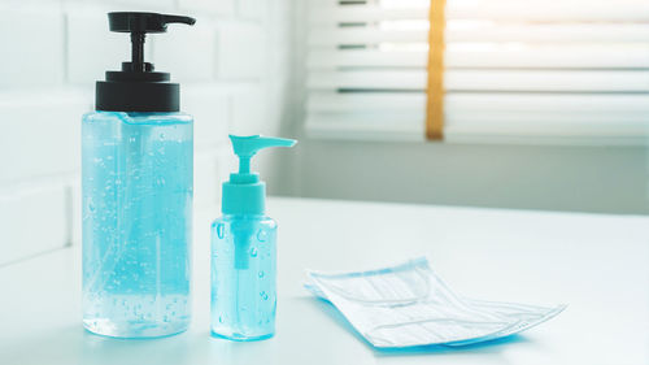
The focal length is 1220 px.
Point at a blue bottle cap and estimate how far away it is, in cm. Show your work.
Location: (247, 181)
Opposite edges: (235, 213), (261, 135)
Size in pixels = sqrt((261 - 235)**2 + (213 - 135)**2) = 82 px
Real size ~ 5.0 cm
Depth = focal length * real size / size in pixels = 1220 * 5.0 / 82 = 74.4 cm
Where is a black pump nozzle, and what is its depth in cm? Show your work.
Location: (136, 70)
Opposite edges: (133, 111), (146, 13)
Size in pixels = sqrt((146 - 133)**2 + (111 - 13)**2) = 99 px
Real size ~ 6.0 cm
Depth = focal length * real size / size in pixels = 1220 * 6.0 / 99 = 73.9 cm
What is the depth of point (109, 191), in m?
0.759
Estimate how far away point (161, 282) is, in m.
0.758
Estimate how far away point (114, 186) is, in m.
0.757
